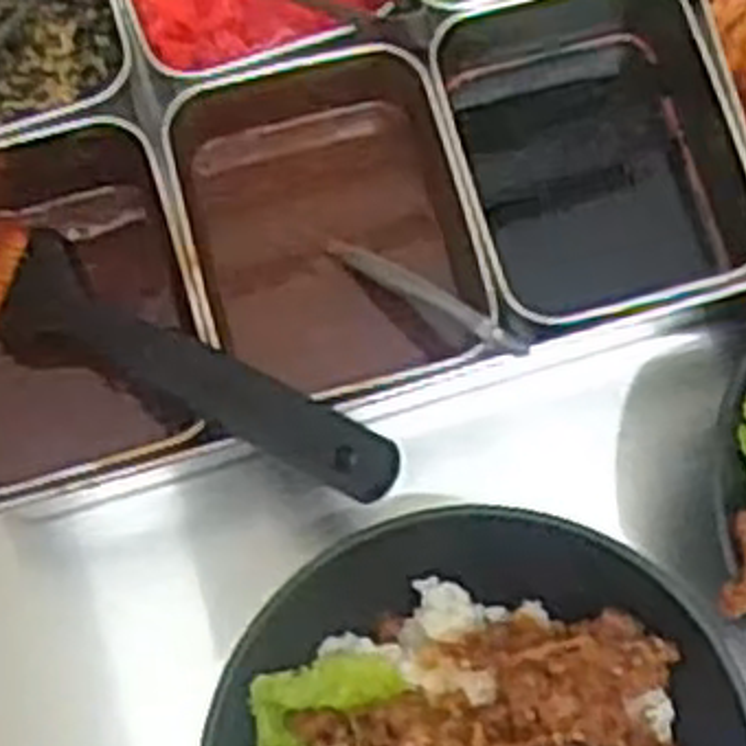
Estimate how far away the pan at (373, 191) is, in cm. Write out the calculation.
Edges: (286, 61), (375, 389)
True size ≈ 13.2 cm
Apparent size = √((375 - 286)² + (389 - 61)²) = 340 px
Focal length ≈ 1460 px
Depth = focal length × true size / apparent size = 1460 × 13.2 / 340 = 56.7 cm
